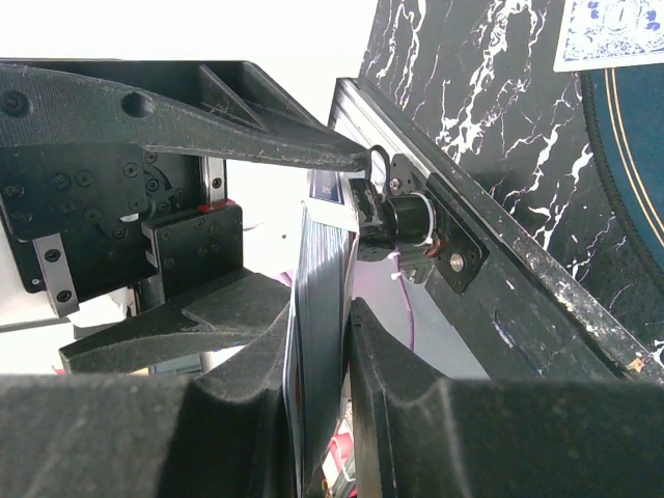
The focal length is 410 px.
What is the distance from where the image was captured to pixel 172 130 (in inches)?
5.39

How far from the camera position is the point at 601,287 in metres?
0.309

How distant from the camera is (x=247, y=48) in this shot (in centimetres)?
58.2

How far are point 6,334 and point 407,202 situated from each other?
3.196 metres

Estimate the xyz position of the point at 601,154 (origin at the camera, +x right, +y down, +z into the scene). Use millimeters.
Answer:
(196, -72, 293)

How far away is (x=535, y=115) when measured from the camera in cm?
34.3

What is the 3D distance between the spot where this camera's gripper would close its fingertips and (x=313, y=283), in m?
0.046

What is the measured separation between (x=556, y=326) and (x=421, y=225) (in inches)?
6.95

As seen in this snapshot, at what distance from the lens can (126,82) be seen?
0.146 m

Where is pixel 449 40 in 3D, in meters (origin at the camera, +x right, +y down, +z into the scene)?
(0.124, -0.224, 0.426)

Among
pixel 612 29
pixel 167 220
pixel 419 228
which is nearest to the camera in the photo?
pixel 167 220

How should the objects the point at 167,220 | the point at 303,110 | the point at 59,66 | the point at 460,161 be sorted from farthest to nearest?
the point at 460,161, the point at 167,220, the point at 303,110, the point at 59,66

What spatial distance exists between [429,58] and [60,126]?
16.89 inches

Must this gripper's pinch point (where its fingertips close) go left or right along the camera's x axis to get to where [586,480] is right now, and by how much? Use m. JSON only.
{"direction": "right", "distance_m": 0.020}

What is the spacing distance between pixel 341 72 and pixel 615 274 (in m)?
0.518

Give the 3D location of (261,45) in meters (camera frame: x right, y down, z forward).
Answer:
(-0.102, -0.301, 0.585)

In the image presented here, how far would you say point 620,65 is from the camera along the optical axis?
0.272m

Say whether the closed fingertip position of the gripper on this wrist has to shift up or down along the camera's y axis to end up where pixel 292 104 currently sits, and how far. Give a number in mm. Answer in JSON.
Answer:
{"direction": "up", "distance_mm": 81}

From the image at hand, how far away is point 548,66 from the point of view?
32.6 cm

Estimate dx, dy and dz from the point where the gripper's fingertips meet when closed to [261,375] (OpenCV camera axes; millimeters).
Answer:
(-12, 4, -70)

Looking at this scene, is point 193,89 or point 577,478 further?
point 193,89

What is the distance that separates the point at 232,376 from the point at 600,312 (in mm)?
330

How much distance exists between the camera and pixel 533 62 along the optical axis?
337mm

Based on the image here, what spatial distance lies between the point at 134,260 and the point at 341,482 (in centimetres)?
82.6

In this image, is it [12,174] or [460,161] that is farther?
[460,161]

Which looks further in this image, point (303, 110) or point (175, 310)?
point (175, 310)

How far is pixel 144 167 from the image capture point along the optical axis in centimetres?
17.3
